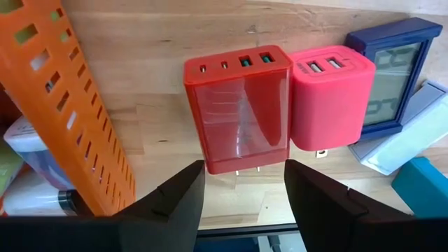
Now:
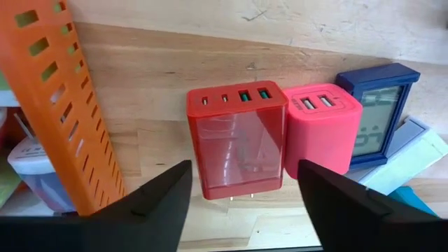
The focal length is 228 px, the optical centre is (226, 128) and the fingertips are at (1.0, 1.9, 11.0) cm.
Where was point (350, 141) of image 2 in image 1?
[361, 104]
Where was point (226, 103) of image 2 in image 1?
[226, 70]
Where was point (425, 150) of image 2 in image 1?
[445, 115]
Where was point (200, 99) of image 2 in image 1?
[198, 67]
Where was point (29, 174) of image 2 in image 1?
[26, 152]
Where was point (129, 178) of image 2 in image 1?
[132, 156]
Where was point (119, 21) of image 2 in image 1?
out of view
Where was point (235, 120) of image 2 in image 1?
[236, 87]
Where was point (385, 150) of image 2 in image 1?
[400, 118]
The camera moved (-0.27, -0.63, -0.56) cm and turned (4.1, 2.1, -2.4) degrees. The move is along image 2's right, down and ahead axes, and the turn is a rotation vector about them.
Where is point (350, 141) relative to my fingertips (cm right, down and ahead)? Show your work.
Match in image 1: (361, 104)
Lens distortion: small
With the camera's turn undone = (361, 104) rotated by (-4.1, -2.1, 2.4) degrees = (350, 126)
Disparity in y = 126 - 141 = -15 px
Pixels from centre = 126 - 128 = -2 px
Depth = (focal length × move down - pixels from centre × move ahead) / disparity = (228 × (-0.63) - (-2) × (-0.56)) / (-15) = (-143.64 - 1.12) / (-15) = -144.76 / (-15) = 9.7 cm
Right of the camera = (x - centre x) × depth / focal length = (350 - 226) × 9.7 / 228 = 5.3 cm
Down from the camera = (y - centre y) × depth / focal length = (141 - 128) × 9.7 / 228 = 0.6 cm
Offset = (right, down, depth) - fingertips = (5.3, 0.6, 9.7) - (1.0, 1.9, 11.0) = (4.3, -1.3, -1.3) cm
Between the fingers? maybe
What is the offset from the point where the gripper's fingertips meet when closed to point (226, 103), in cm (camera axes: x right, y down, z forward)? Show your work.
Match in image 1: (226, 70)
Lens distortion: small
With the camera's turn undone = (226, 70) rotated by (-4.1, -2.1, 2.4) degrees = (220, 87)
Disparity in y = 87 - 103 = -16 px
Pixels from centre = 87 - 128 = -41 px
Depth = (focal length × move down - pixels from centre × move ahead) / disparity = (228 × (-0.63) - (-41) × (-0.56)) / (-16) = (-143.64 - 22.96) / (-16) = -166.6 / (-16) = 10.4 cm
Right of the camera = (x - centre x) × depth / focal length = (226 - 226) × 10.4 / 228 = 0.0 cm
Down from the camera = (y - centre y) × depth / focal length = (103 - 128) × 10.4 / 228 = -1.1 cm
Offset = (right, down, depth) - fingertips = (0.0, -1.1, 10.4) - (1.0, 1.9, 11.0) = (-1.0, -3.0, -0.6) cm
Between the fingers? no
